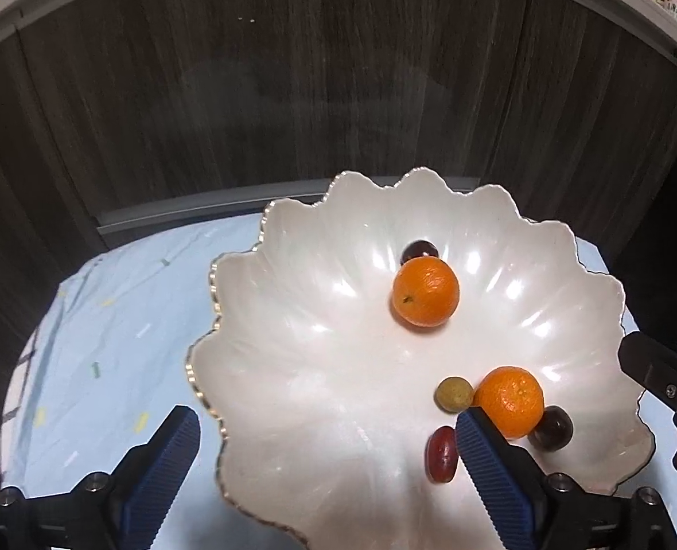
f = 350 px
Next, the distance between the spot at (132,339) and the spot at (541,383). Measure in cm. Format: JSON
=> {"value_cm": 30.8}
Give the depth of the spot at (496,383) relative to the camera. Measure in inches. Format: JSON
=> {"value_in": 7.2}
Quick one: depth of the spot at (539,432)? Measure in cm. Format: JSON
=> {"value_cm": 17.8}
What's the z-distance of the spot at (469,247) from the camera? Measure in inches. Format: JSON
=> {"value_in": 10.7}
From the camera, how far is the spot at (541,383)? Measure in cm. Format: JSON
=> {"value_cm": 21.6}
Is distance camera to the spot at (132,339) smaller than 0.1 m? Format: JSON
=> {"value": false}
